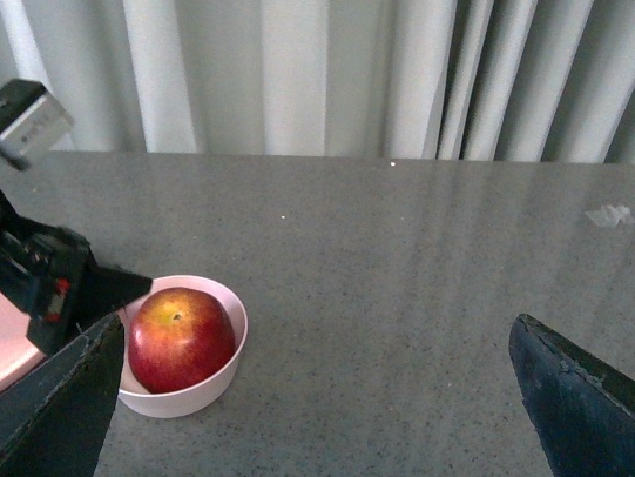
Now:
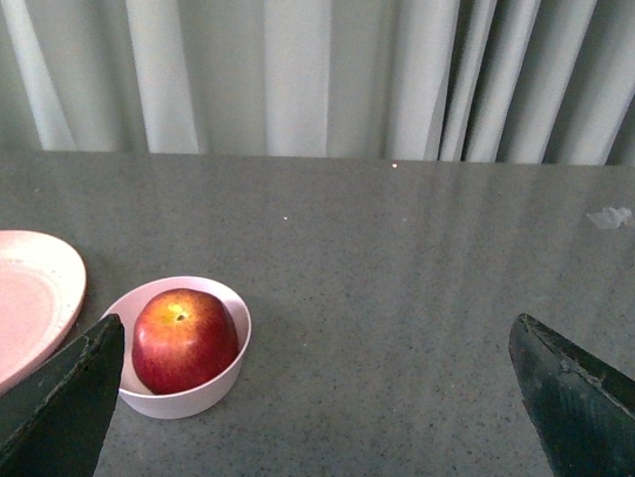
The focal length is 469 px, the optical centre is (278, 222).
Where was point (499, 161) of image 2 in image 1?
[497, 159]
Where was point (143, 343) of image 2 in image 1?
[139, 342]
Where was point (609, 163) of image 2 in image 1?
[608, 161]
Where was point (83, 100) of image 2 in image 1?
[81, 100]
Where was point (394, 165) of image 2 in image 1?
[393, 163]
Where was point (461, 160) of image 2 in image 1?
[460, 158]
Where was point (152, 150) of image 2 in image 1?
[149, 150]
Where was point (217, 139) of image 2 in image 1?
[215, 138]
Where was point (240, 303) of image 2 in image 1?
[236, 302]
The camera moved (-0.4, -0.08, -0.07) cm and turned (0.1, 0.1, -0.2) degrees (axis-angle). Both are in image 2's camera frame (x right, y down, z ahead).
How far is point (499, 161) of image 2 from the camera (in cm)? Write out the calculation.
In image 1: (497, 159)
Lens distortion: small
With the camera's turn undone = (497, 159) rotated by (-0.1, -0.1, 0.2) degrees = (496, 161)
Shift in x = 496 − 499 = -3 px, too small to triangulate
Depth by eye ≈ 73.6 cm
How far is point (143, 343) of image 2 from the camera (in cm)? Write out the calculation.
In image 1: (139, 342)
Lens distortion: small
With the camera's turn undone = (139, 342) rotated by (-0.1, -0.1, 0.2) degrees = (138, 342)
Shift in x = 138 − 143 = -5 px, too small to triangulate
Depth by eye ≈ 34.2 cm
